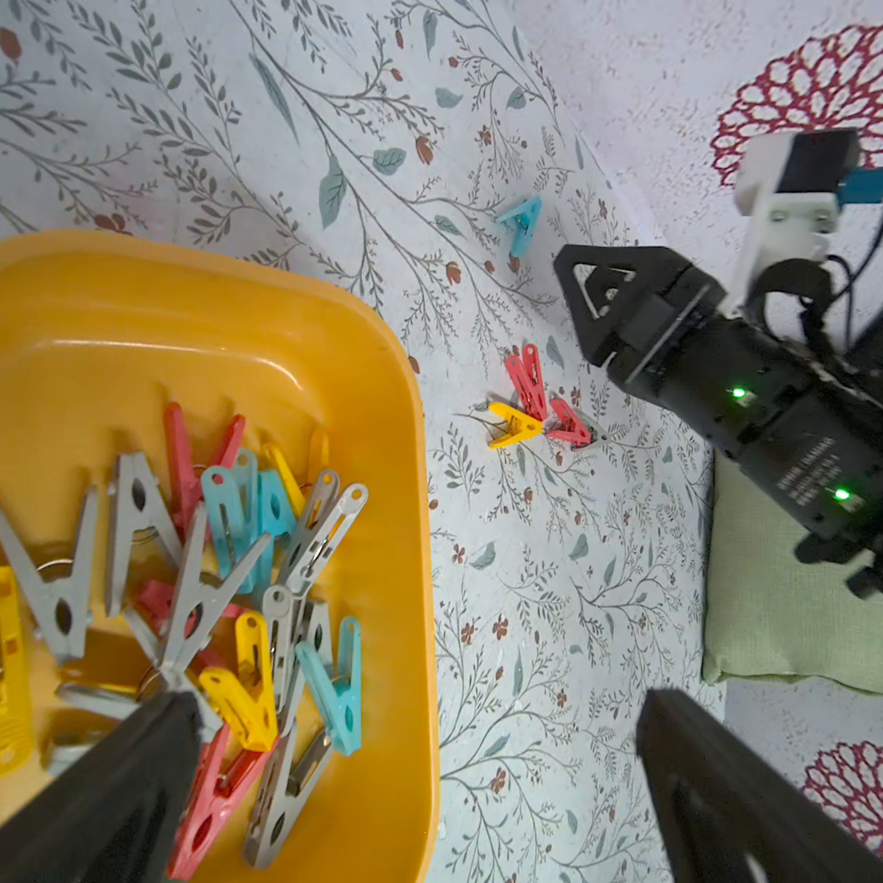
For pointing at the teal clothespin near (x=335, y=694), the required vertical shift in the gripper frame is down.
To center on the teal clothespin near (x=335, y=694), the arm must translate left.
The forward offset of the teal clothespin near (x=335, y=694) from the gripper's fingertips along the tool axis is 9 cm.
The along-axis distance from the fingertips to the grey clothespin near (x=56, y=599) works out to 6 cm.
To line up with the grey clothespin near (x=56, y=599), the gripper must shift left.
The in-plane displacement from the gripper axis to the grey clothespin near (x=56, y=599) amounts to 12 cm left and 3 cm down.
